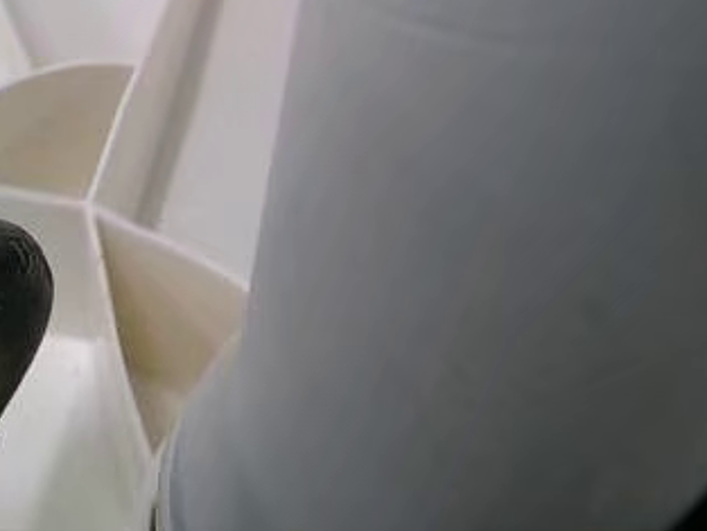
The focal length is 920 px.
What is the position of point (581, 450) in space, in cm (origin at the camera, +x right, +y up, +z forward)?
(1.3, -1.1, 5.8)

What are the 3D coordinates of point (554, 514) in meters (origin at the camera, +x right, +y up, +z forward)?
(0.012, -0.015, 0.061)

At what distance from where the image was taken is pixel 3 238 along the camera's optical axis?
0.09 m

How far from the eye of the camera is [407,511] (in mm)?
61

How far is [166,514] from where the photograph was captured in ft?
0.27

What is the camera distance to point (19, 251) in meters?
0.09

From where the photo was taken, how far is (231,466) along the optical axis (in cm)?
7.0

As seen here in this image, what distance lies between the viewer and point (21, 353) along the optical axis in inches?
3.15

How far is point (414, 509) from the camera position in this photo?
2.38 inches

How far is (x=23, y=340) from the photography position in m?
0.08

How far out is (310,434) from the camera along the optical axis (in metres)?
0.06
